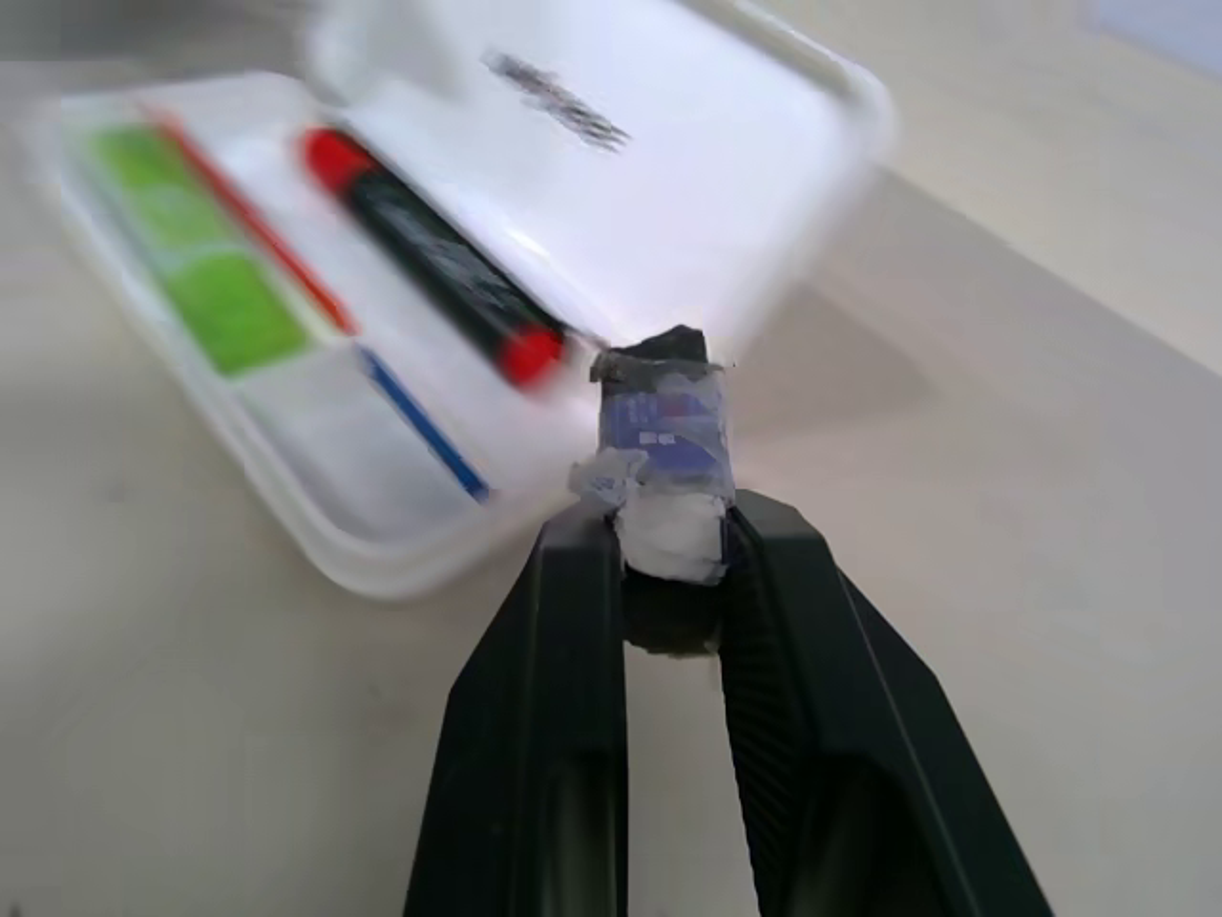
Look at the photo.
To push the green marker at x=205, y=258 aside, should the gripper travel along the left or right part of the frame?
left
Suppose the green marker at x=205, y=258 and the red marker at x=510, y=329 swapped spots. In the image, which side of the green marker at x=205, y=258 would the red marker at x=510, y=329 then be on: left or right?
left
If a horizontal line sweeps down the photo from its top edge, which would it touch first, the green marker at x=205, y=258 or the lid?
the lid
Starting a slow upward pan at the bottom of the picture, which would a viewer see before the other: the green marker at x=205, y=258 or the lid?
the green marker
